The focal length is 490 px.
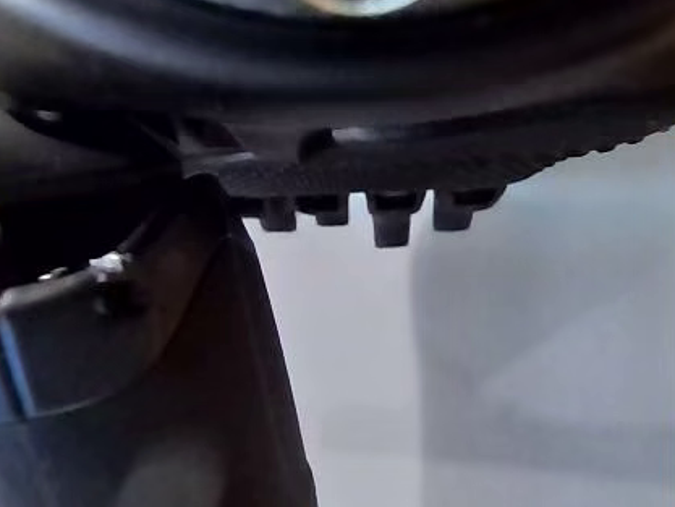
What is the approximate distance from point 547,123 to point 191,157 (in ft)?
0.158

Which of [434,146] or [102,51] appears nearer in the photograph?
[102,51]

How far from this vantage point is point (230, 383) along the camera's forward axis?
0.068 m

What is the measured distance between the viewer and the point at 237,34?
50mm

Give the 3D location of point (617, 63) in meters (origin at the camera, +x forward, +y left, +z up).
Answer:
(0.053, -0.029, 0.020)

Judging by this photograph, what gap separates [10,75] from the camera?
0.054 metres

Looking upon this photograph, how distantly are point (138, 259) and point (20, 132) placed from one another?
0.080 ft

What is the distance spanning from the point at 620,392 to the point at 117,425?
163mm

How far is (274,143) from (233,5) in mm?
20

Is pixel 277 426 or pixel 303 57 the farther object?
pixel 277 426

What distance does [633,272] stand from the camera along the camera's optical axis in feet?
0.533

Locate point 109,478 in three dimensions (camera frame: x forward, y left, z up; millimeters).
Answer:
(59, 29, -29)

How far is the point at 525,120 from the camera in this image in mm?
63

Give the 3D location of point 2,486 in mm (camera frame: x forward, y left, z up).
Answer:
(57, 41, -29)

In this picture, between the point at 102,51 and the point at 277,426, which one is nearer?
the point at 102,51

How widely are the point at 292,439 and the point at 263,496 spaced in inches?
0.43

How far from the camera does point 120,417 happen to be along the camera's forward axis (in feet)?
0.189

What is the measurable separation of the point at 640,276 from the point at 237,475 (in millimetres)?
146

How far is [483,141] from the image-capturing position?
2.71 inches

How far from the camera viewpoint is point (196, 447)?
6.4 centimetres

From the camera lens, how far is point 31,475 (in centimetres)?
5.7
